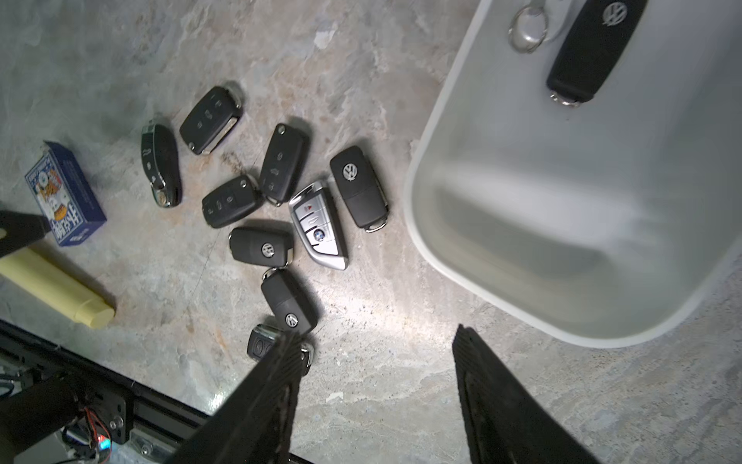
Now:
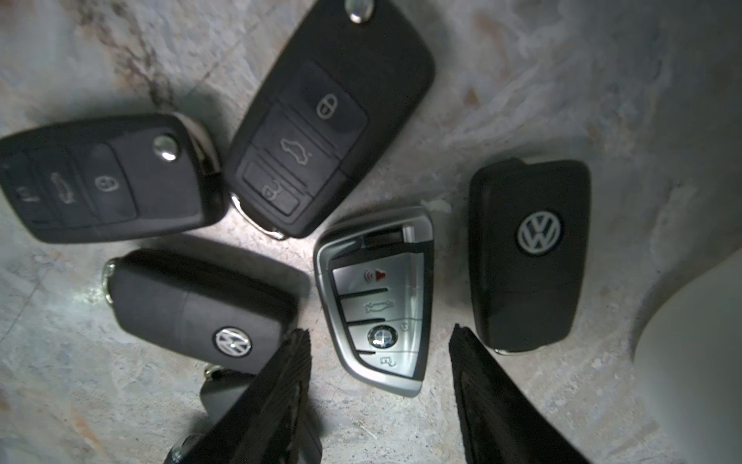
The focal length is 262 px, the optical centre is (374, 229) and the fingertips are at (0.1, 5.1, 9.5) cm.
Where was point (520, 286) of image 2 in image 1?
[351, 194]
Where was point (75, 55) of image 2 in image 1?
[221, 170]
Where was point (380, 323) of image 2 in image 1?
[316, 228]
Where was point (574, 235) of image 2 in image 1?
[363, 170]
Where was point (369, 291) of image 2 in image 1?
[308, 215]
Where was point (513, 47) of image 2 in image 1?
[334, 122]
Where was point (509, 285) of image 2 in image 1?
[347, 194]
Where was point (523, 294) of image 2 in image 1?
[353, 197]
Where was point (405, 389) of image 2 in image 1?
[338, 264]
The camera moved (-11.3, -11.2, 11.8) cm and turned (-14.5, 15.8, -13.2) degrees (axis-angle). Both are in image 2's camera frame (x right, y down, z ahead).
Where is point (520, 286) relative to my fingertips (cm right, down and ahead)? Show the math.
Same point in image 1: (351, 194)
Lens distortion: small
With the camera's turn undone = (351, 194) rotated by (14.5, -15.8, 13.2) degrees = (288, 104)
Shift in x = 288 - 520 = -232 px
Pixels from centre = 288 - 374 = -86 px
Depth = (focal length * move right - pixels from centre * move ahead) / shift = (262 * (-11.3) - (-86) * 11.8) / (-232) = (-2960.6 - (-1014.8)) / (-232) = -1945.8 / (-232) = 8.4 cm
Right of the camera = (x - centre x) * depth / focal length = (520 - 374) * 8.4 / 262 = 4.7 cm
Down from the camera = (y - centre y) * depth / focal length = (286 - 229) * 8.4 / 262 = 1.8 cm
Offset = (right, down, depth) - fingertips = (4.7, 1.8, 8.4) - (0.1, 5.1, 9.5) = (4.6, -3.3, -1.1) cm
Would closing now pinch that exact spot? no
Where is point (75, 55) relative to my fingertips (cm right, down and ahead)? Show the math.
Same point in image 1: (221, 170)
Lens distortion: small, but non-square pixels can throw off triangulation
Depth by eye ~ 8.1 cm
Right of the camera ~ -9.3 cm
Down from the camera ~ -5.0 cm
Offset = (right, down, depth) - fingertips = (-9.3, -5.0, 8.1) - (0.1, 5.1, 9.5) = (-9.4, -10.1, -1.4) cm
Would closing now pinch that exact spot? no
